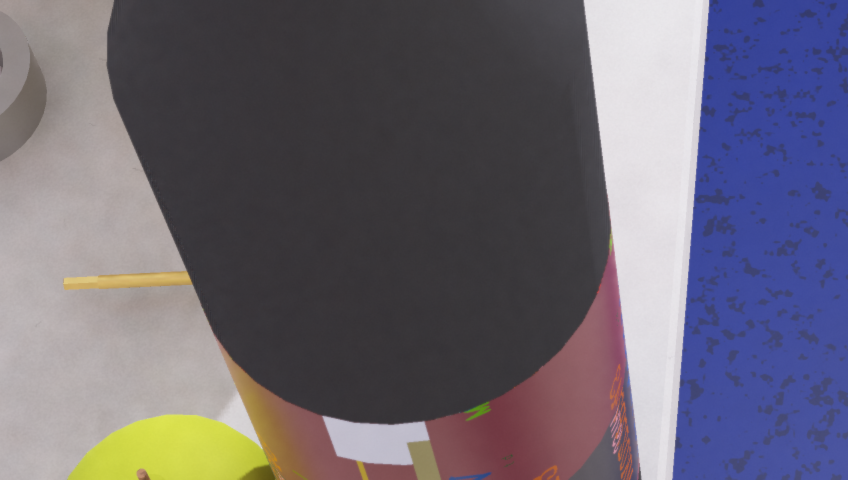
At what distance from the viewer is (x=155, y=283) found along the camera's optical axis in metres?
0.68

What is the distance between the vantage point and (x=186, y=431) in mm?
610

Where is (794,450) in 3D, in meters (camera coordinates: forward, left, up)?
(1.449, -0.220, -0.125)

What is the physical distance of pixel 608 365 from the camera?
526mm

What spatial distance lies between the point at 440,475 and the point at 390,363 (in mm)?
52

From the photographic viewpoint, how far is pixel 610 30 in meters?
0.72

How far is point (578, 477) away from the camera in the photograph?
1.782ft

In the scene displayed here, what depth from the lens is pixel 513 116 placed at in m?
0.42

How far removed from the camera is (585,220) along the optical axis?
1.547 ft

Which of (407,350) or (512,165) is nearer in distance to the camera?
(512,165)

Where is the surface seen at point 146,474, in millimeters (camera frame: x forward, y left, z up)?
(588, 67, -57)

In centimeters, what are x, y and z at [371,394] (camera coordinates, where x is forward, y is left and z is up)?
(47.8, 1.0, -3.0)

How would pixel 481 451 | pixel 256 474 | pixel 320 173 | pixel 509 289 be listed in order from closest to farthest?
1. pixel 320 173
2. pixel 509 289
3. pixel 481 451
4. pixel 256 474

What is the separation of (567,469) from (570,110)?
122mm

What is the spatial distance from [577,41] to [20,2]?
0.35 m

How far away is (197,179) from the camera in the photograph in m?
0.43

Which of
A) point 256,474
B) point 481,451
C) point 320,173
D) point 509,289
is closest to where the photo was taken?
point 320,173

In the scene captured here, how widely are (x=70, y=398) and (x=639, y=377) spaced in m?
0.16

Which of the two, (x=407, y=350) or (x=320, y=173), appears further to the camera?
(x=407, y=350)

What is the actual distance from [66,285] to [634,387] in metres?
0.16

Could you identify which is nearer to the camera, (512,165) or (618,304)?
(512,165)

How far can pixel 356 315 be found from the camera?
44.9 centimetres

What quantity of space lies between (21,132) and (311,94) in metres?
0.33
